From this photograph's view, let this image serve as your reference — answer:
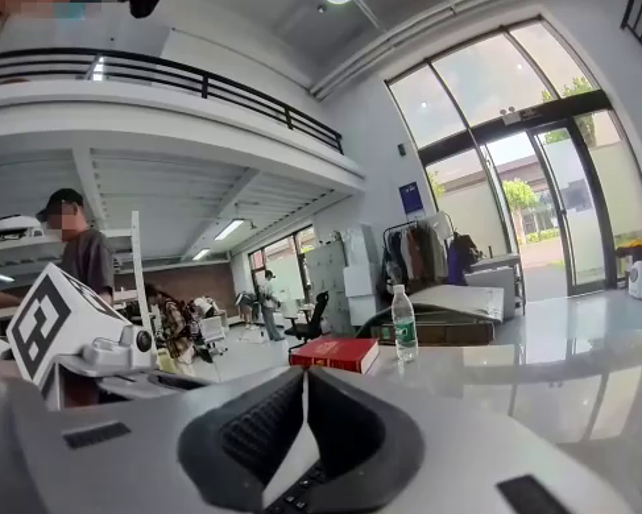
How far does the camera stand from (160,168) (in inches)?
73.73

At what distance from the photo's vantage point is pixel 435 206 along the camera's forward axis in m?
2.95

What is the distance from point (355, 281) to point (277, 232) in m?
2.72

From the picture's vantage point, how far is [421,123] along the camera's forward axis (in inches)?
122.10

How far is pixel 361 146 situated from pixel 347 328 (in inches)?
131.92

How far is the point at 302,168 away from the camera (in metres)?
2.40

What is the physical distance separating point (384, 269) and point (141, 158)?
357.9cm

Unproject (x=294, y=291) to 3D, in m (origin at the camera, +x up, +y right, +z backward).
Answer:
(-0.905, -0.678, -5.060)

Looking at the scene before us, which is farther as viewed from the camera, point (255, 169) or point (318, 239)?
point (318, 239)

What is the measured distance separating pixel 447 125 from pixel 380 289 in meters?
3.02

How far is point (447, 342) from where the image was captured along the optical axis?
1714mm

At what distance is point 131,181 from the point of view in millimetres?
1821

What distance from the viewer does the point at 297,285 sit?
5.02 metres

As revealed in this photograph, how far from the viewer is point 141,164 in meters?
1.67

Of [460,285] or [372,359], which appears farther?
[460,285]

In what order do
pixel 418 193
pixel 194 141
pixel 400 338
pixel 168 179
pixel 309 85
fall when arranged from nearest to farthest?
pixel 400 338 → pixel 194 141 → pixel 168 179 → pixel 418 193 → pixel 309 85

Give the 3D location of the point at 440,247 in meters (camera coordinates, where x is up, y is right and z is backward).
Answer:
(0.142, 1.557, -2.421)

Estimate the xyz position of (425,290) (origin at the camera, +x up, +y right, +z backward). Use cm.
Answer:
(-40.5, 130.6, -234.9)

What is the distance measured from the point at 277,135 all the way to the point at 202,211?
215.2 cm

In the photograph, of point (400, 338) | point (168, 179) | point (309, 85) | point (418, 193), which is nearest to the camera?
point (400, 338)

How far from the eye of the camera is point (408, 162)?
304.6 cm

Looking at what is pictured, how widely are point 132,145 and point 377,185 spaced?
3.41 meters

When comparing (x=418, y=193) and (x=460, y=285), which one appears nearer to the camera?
(x=460, y=285)
